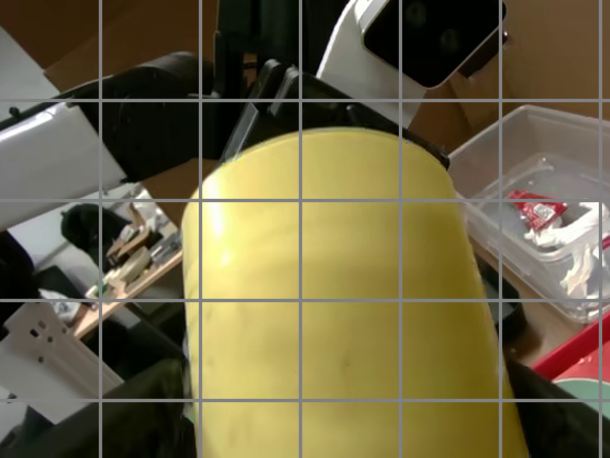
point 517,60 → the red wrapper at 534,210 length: 0.39 m.
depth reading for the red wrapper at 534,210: 0.53 m.
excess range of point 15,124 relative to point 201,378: 0.18 m.
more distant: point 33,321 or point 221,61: Point 33,321.
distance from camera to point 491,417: 0.06 m.
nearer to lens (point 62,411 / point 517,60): Point 62,411.
